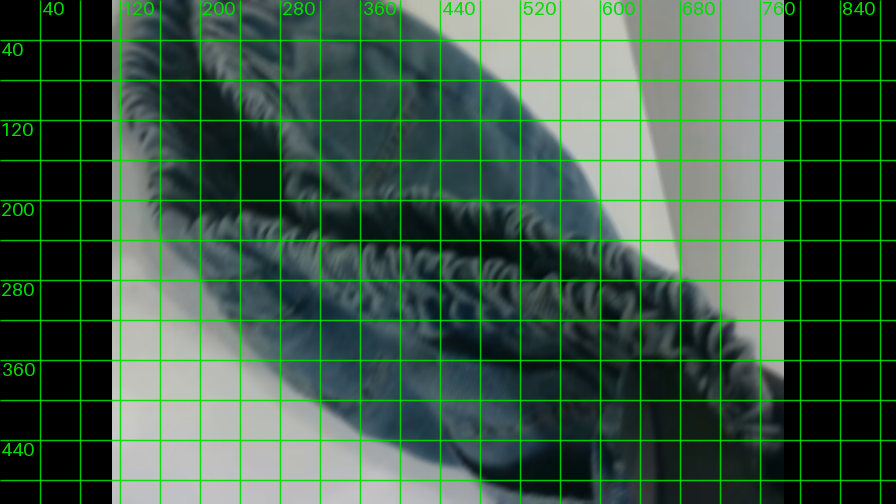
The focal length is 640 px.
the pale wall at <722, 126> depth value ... 63.3 cm
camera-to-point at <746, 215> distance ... 71.7 cm
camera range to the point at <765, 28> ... 52.8 cm
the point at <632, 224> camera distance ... 59.1 cm
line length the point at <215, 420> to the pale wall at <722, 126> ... 54.4 cm
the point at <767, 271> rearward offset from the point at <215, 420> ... 49.0 cm
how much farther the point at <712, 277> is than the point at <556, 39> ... 41.0 cm
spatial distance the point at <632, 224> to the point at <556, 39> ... 21.6 cm
